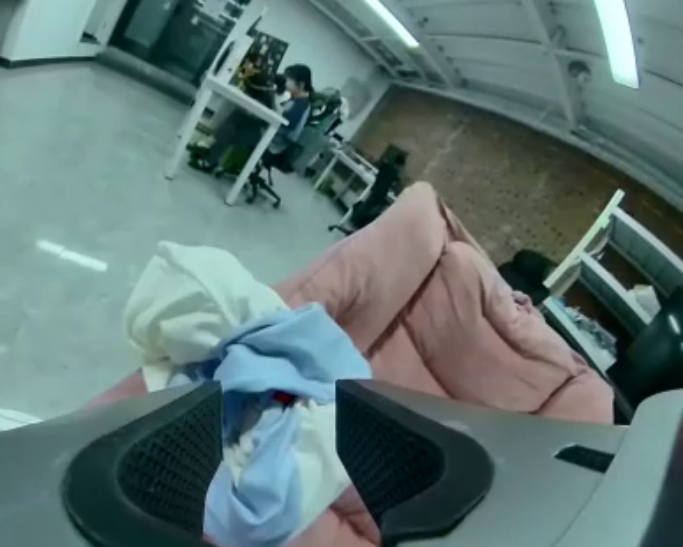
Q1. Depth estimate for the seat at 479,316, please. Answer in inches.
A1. Approximately 18.5 inches.

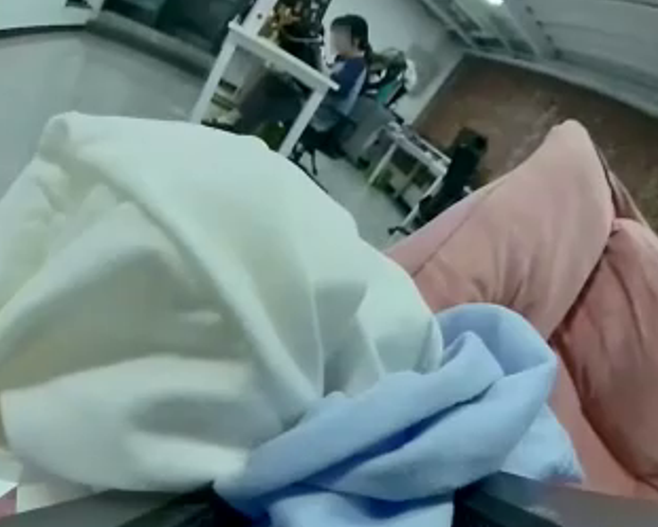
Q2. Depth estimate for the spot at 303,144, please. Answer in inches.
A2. Approximately 82.8 inches.

